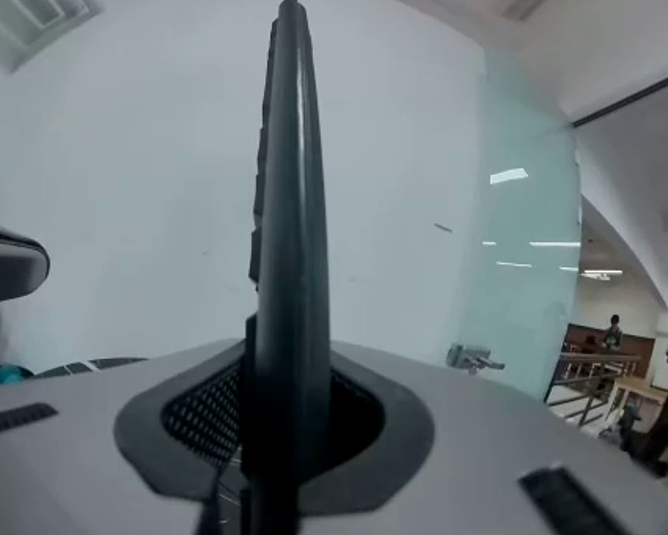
> The spot at (455, 301) is how far from the camera?
93 cm.
> What's the additional depth of the spot at (453, 134) compared with the spot at (236, 40)?
26 cm.
> Q: distance between the spot at (82, 274) and the spot at (321, 40)?
134 cm.
> Distance of the spot at (321, 40) from the lens?
72 cm.
